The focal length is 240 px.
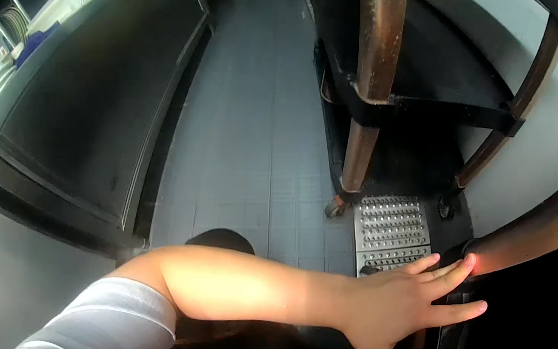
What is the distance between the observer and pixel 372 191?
816mm

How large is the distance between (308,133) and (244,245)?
0.708 metres

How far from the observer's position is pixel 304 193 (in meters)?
0.863

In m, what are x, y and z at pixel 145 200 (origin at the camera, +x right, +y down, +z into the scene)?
(-0.593, 0.111, 0.925)

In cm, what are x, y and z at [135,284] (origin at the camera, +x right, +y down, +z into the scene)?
(-13.7, 10.5, 17.6)

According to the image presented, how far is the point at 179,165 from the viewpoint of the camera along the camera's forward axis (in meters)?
0.988

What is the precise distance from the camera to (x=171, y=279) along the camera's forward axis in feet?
0.683

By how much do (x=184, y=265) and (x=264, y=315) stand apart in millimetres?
98

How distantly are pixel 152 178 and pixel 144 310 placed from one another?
944 millimetres

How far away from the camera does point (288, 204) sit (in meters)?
0.847

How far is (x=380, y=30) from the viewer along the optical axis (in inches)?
9.42

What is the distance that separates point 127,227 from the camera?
0.685m

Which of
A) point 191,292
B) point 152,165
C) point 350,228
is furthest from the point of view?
point 152,165

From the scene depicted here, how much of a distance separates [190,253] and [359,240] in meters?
0.660

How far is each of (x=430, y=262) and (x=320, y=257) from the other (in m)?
0.534

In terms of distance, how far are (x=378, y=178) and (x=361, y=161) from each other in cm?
31.9

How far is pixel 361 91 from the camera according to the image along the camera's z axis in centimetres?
35.5

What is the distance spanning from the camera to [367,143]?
0.472 m

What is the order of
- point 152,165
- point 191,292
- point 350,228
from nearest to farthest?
1. point 191,292
2. point 350,228
3. point 152,165

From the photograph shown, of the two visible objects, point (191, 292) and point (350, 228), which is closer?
point (191, 292)

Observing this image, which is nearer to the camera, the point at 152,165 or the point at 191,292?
the point at 191,292

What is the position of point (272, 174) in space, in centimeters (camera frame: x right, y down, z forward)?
(-2.4, -0.1, 91.9)
